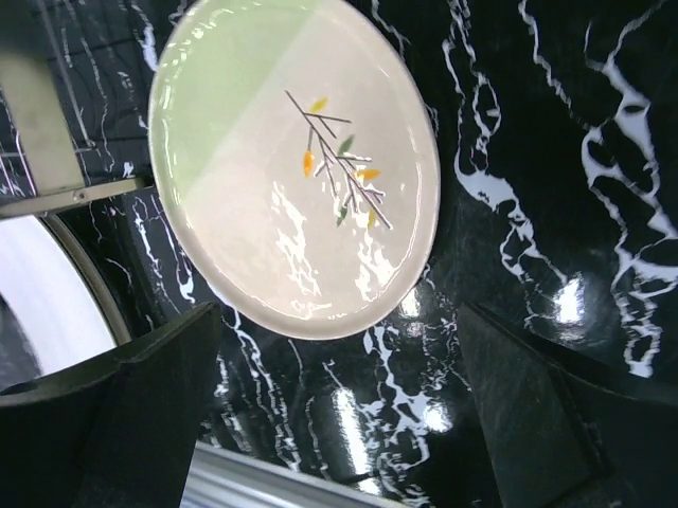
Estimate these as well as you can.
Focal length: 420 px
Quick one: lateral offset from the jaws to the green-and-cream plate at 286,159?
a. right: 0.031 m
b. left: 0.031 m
b
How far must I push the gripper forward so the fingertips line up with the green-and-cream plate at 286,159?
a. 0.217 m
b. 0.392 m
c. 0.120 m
c
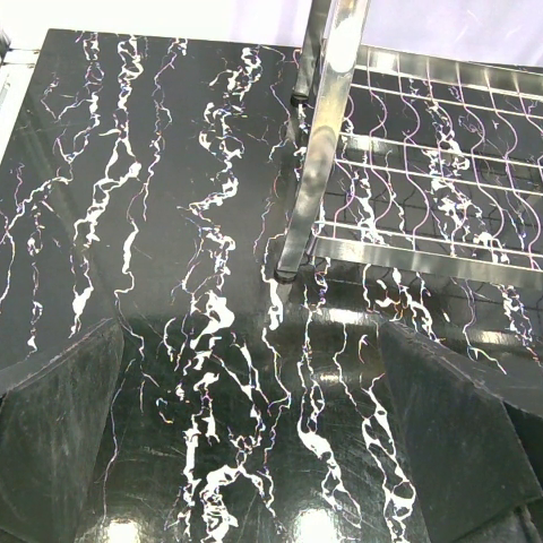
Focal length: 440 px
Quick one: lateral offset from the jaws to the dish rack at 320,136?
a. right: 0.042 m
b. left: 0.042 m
a
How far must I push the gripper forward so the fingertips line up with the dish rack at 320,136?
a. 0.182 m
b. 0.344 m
a
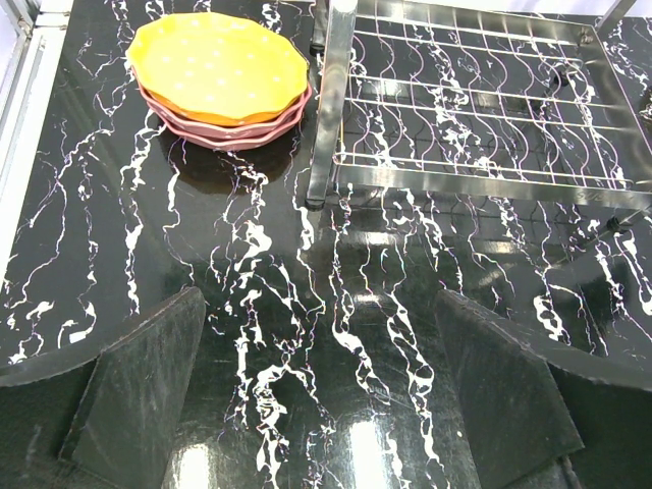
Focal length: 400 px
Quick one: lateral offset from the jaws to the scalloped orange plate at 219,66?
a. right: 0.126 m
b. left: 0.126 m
b
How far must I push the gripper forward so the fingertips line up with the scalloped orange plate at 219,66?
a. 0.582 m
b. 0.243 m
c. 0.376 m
c
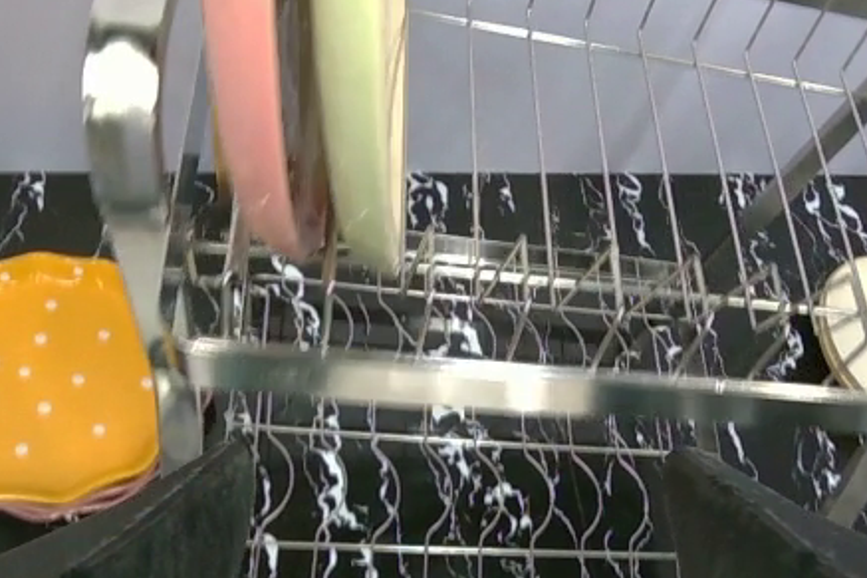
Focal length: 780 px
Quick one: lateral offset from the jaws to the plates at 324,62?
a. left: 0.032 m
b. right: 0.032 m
a
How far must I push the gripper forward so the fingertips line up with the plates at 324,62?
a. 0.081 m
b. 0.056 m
a
